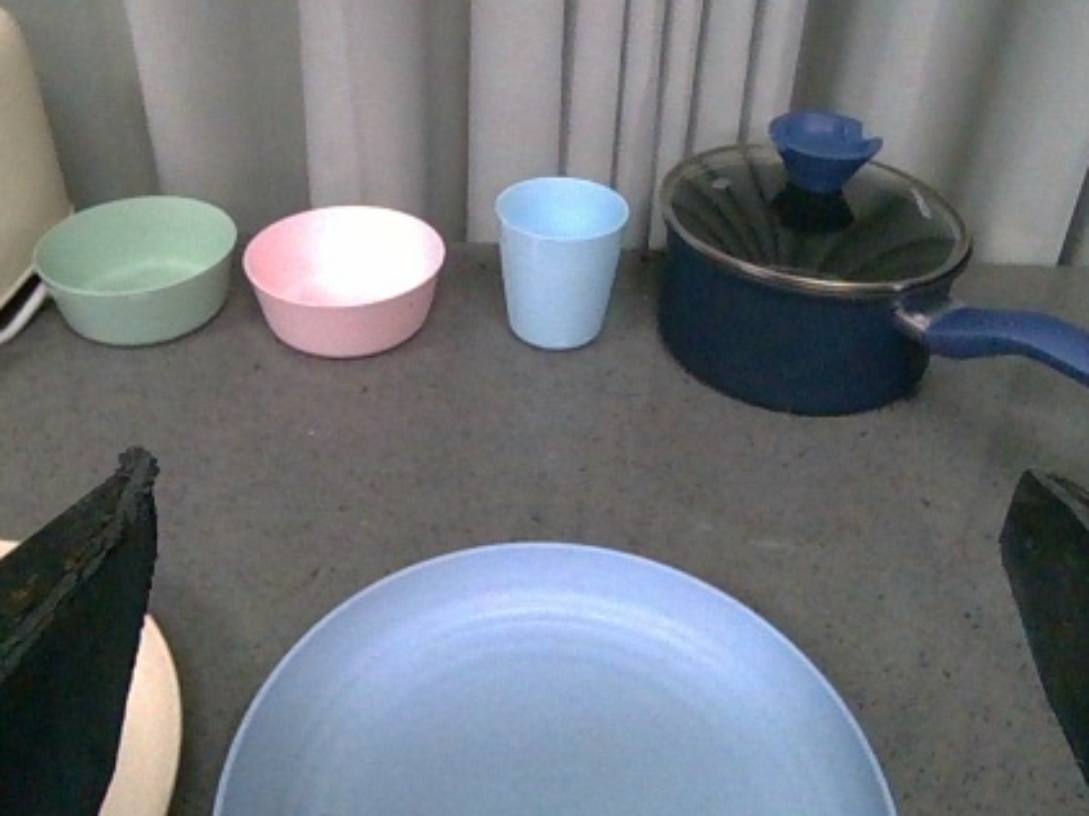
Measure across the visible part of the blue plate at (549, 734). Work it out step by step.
Actual size ≈ 21.2 cm
Edge pixels: (248, 709), (848, 709)
Size in pixels = 848 - 248 = 600 px
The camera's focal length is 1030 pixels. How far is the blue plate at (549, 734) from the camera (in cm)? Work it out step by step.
Distance from the camera = focal length × actual size / size in pixels = 1030 × 21.2 / 600 = 36.4 cm
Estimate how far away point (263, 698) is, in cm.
36.0
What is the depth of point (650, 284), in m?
0.663
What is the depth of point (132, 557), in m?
0.093
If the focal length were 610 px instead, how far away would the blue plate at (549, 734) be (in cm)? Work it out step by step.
Distance from the camera = focal length × actual size / size in pixels = 610 × 21.2 / 600 = 21.6 cm
